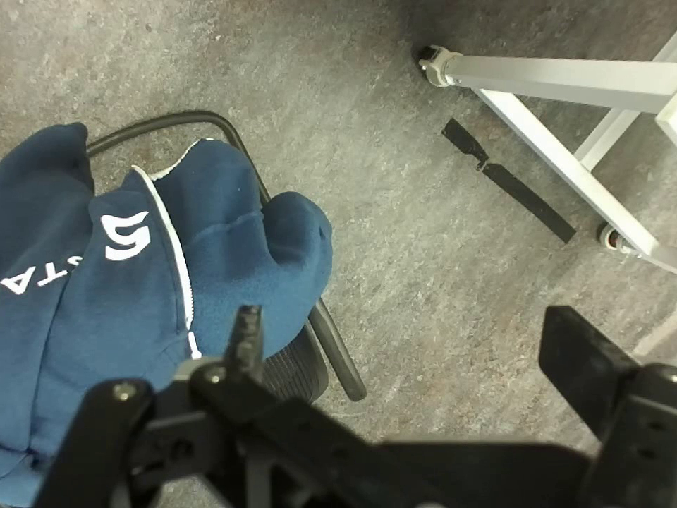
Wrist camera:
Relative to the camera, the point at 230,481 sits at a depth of 10.9 cm.
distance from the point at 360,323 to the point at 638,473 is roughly 148.4 cm
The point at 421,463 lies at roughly 9.1 cm from the camera.
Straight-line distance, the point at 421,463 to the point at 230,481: 4.3 cm.
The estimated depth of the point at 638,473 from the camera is 8.0 cm.
